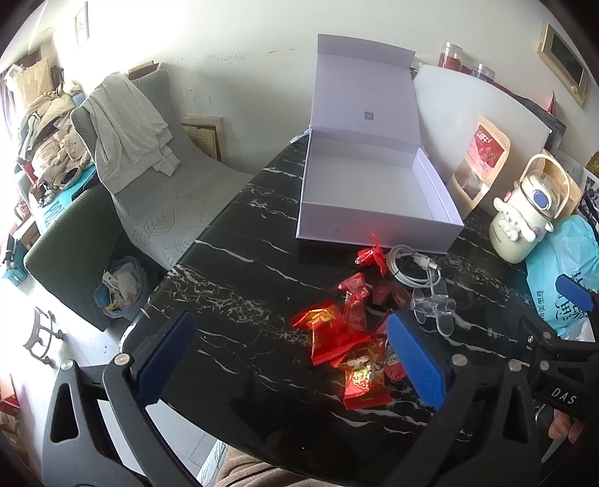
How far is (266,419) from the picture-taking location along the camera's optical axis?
160mm

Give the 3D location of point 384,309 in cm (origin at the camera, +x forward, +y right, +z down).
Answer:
(23.2, 10.3, 7.7)

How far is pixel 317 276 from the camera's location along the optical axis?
26.0 centimetres

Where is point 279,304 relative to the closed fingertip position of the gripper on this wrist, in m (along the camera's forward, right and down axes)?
(0.106, -0.013, 0.033)

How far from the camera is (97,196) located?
611mm

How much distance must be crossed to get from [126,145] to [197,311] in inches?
27.85

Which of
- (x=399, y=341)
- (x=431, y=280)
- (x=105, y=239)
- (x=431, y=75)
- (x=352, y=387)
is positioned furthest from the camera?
(x=105, y=239)

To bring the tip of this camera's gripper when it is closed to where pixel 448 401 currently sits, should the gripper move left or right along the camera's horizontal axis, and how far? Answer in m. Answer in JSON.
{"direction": "right", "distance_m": 0.046}

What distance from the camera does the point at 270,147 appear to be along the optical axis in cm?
84.1

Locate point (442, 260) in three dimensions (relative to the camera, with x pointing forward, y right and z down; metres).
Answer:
(0.276, 0.215, 0.028)

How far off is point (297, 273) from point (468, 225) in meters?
0.325

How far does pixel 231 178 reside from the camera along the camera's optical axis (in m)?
0.848

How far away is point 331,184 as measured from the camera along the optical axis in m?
0.366

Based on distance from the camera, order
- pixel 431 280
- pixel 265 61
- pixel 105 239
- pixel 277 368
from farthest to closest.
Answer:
pixel 105 239 → pixel 265 61 → pixel 431 280 → pixel 277 368

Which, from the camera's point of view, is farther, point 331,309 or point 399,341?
point 331,309

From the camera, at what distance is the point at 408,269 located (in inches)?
10.47

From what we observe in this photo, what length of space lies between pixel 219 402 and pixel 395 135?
0.491m

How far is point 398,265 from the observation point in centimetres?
27.1

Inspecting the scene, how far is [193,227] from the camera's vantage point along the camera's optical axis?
0.684 m

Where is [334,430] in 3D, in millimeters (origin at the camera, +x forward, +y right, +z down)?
(152, 39, 172)

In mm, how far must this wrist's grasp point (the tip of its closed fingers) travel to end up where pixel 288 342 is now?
103

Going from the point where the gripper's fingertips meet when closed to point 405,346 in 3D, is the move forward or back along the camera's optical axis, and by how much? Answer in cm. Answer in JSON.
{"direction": "back", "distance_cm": 4.4}

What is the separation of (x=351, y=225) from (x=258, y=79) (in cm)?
68.5

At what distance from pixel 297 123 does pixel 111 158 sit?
2.118 ft

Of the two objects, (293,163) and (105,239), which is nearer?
(293,163)

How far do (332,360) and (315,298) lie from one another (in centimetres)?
7.9
